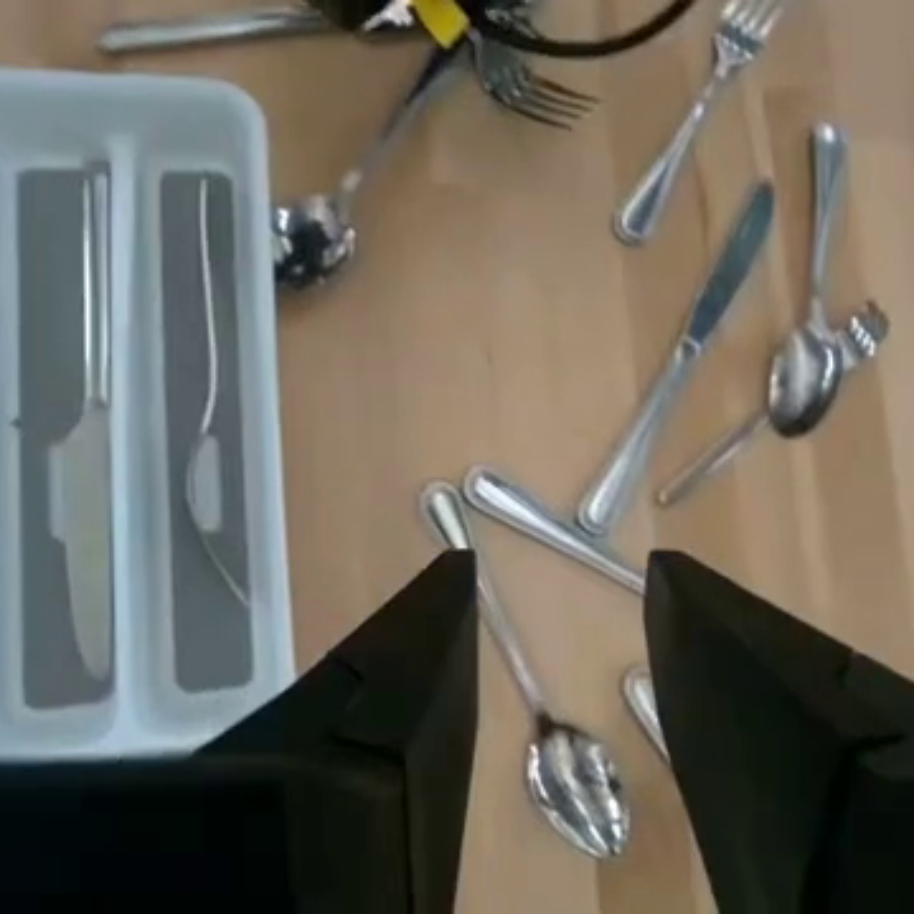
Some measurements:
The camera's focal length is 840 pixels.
How far are you from the spoon near <575, 785>? Measure from the fingertips.
around 285 millimetres
How far are you from the knife near <608, 496>? Measure from the fingertips.
around 298 millimetres
How far are you from the utensil handle near <496, 496>? Measure from the fingertips.
around 282 millimetres
